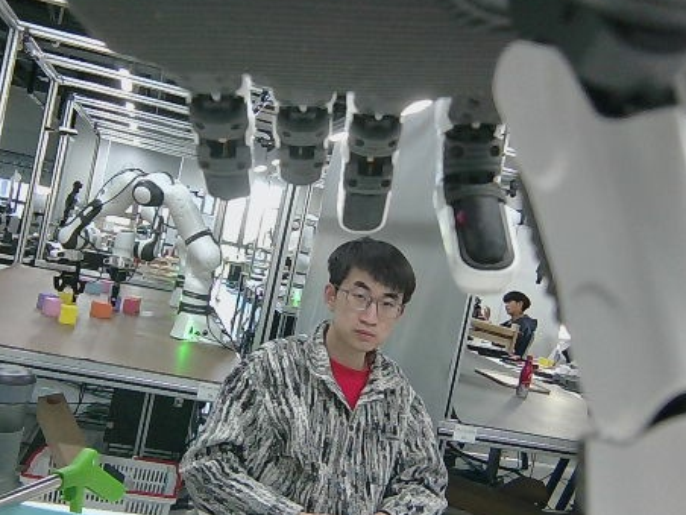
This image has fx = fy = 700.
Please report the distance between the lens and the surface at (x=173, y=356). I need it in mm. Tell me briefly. The depth of the surface at (x=173, y=356) is 2504 millimetres.
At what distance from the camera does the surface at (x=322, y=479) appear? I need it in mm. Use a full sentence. The camera is separated from the surface at (x=322, y=479) by 1583 millimetres.
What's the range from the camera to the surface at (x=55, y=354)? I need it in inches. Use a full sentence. Relative to the camera, the surface at (x=55, y=354) sits at a depth of 82.9 inches.
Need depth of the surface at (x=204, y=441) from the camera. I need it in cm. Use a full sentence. The range from the camera to the surface at (x=204, y=441) is 157.5 centimetres.
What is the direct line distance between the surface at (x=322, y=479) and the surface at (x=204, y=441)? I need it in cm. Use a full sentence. In the real scene, the surface at (x=322, y=479) and the surface at (x=204, y=441) are separated by 28.2 centimetres, point to point.
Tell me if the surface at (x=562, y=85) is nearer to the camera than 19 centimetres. yes
